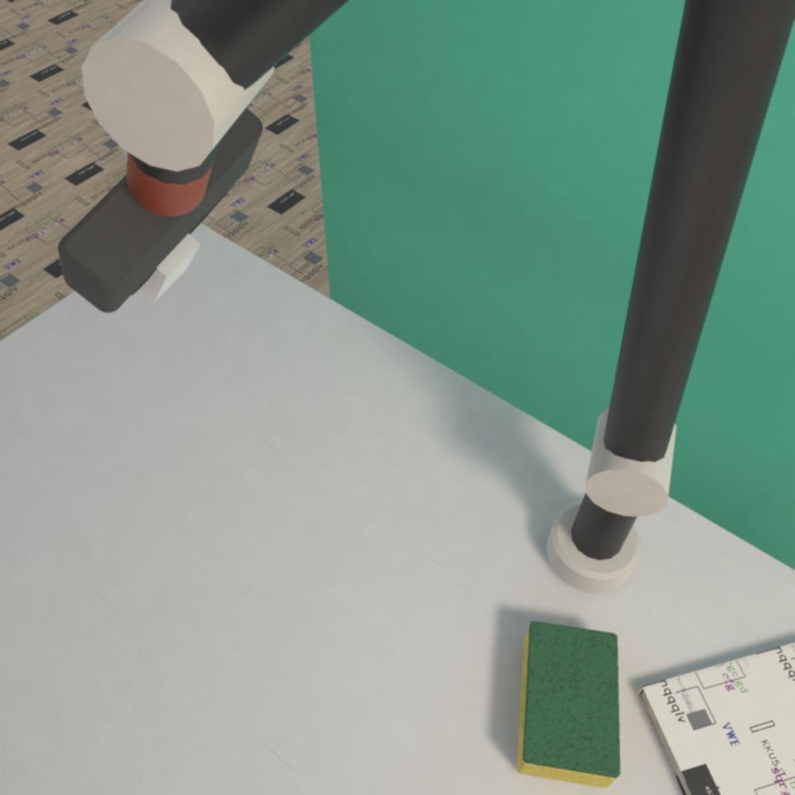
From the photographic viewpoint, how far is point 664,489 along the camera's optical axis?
1.763 feet

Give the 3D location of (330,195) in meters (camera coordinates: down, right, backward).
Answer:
(-0.313, -0.104, -1.200)

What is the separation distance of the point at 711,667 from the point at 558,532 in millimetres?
158

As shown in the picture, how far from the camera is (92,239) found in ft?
1.386

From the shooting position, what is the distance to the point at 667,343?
44.9cm

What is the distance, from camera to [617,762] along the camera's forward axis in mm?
552

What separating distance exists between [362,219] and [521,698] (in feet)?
2.569

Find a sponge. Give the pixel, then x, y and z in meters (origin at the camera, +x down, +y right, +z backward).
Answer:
[569, 705], at (0.229, 0.128, -0.576)

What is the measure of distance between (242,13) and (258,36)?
0.033 feet

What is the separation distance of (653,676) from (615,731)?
0.082 metres

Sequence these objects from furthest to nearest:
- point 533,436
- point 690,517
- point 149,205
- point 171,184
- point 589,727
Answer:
point 533,436 → point 690,517 → point 589,727 → point 149,205 → point 171,184

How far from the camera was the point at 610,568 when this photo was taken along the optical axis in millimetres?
650

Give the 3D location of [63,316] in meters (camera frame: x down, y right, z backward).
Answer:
(-0.092, -0.377, -0.872)

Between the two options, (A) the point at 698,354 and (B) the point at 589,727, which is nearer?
(B) the point at 589,727

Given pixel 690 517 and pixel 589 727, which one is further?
pixel 690 517

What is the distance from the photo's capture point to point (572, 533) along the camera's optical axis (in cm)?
66.7

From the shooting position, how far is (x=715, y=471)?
1049 mm

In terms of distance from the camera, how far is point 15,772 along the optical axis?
0.581m
